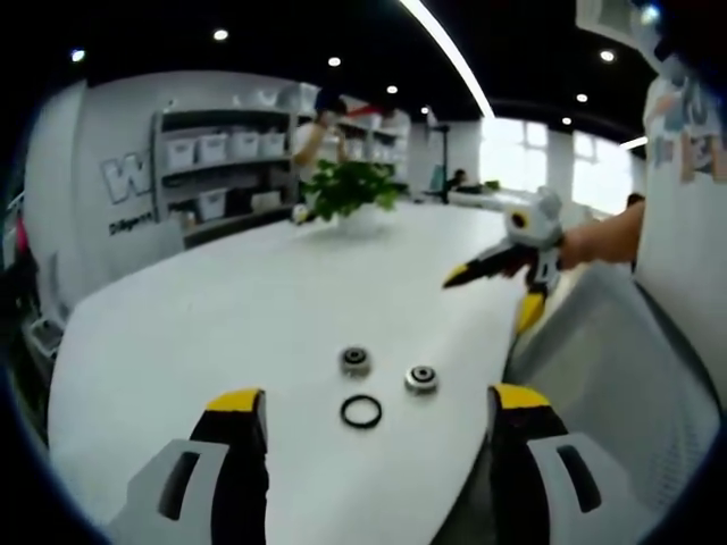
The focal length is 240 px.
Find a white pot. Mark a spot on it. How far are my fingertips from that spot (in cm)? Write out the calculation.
Where the fingertips would meet: at (378, 391), depth ≈ 11.6 cm
White pot: at (359, 224), depth ≈ 88.4 cm
Ahead = object depth - fingertip depth = 88.4 - 11.6 = 76.8 cm
Right of the fingertips ≈ -5.0 cm
Down from the fingertips ≈ -26.1 cm
Distance = √(ahead² + right² + down²) = √(76.8² + (-5.0)² + (-26.1)²) = 81.3 cm
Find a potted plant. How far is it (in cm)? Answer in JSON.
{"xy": [347, 190], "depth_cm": 79.8}
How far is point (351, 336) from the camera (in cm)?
36.8
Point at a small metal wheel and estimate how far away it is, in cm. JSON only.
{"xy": [420, 380], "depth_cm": 25.8}
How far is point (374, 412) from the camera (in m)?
0.239
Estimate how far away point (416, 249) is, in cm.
76.4
